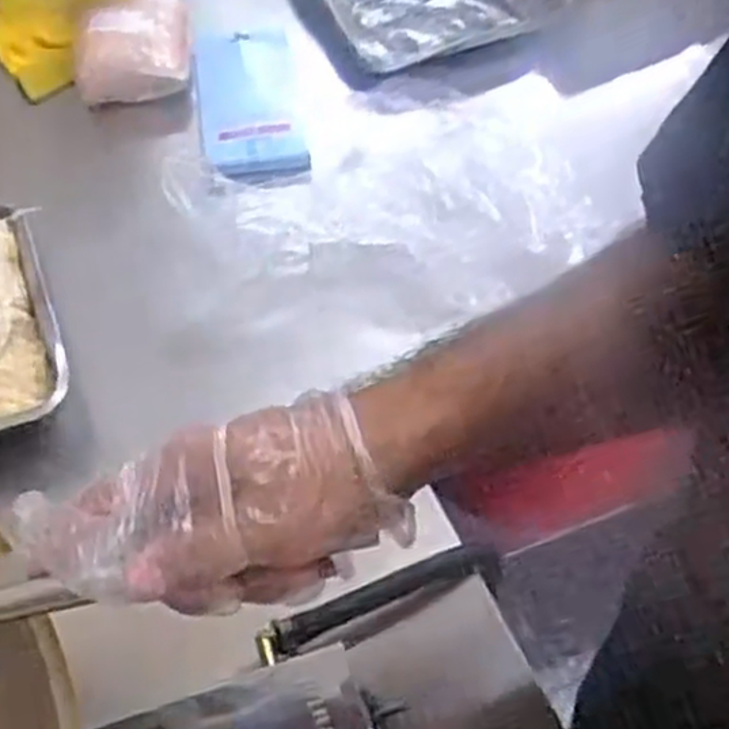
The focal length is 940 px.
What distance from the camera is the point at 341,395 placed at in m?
0.426

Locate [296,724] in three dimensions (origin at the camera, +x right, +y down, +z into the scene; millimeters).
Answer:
(-45, 227, 629)

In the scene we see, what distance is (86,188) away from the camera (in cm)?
100.8

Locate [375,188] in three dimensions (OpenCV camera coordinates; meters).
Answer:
(0.011, -0.172, 0.912)

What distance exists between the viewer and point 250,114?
3.506 ft

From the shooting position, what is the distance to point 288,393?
845mm

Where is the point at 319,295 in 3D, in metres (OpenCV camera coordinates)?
(-0.041, -0.064, 0.867)

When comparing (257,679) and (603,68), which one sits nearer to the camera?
(257,679)

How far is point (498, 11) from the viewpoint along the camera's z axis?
1.104 m

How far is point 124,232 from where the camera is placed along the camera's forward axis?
3.153 feet

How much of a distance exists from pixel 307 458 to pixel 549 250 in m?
0.510

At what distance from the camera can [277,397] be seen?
0.843 m

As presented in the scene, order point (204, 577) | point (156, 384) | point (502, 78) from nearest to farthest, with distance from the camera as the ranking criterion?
point (204, 577) < point (156, 384) < point (502, 78)

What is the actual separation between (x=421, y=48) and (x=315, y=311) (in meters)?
0.396

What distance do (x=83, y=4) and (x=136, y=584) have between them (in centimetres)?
91.9

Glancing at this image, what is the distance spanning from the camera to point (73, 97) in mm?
1038

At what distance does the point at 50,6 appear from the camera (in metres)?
1.099

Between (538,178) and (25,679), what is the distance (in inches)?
23.48

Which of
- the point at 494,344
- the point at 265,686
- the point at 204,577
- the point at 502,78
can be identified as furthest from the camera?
the point at 502,78

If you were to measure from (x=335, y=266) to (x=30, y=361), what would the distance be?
0.293 m

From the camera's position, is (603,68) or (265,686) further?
(603,68)

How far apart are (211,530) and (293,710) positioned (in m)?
0.285
